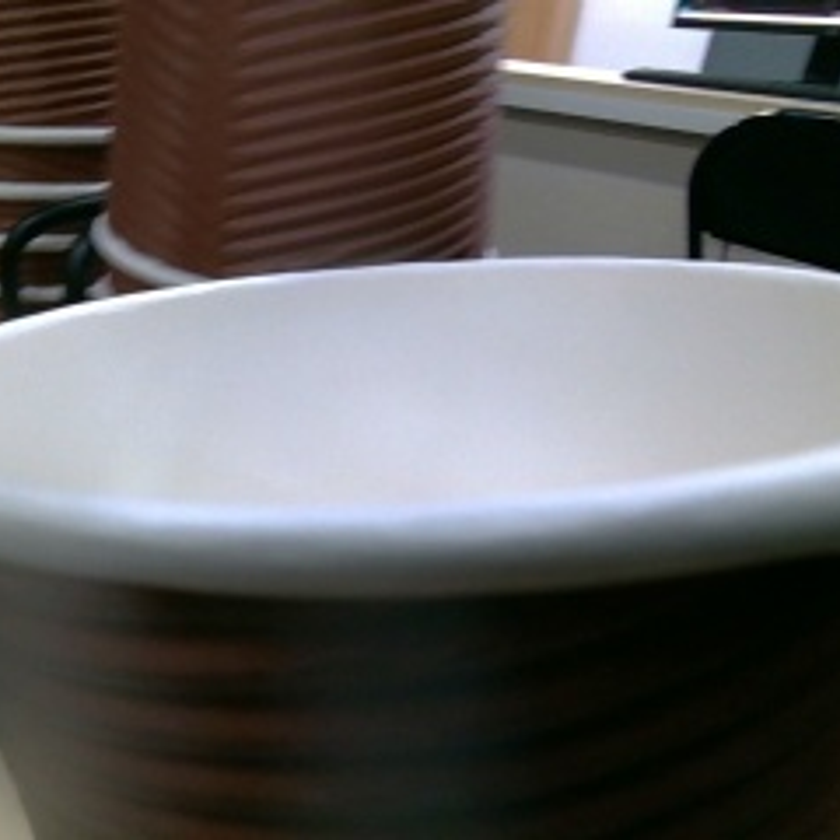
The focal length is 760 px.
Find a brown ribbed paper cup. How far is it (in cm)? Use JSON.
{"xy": [309, 110], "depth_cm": 12.7}
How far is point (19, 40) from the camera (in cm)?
18.9
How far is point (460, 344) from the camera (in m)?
0.119
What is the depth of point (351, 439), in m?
0.120
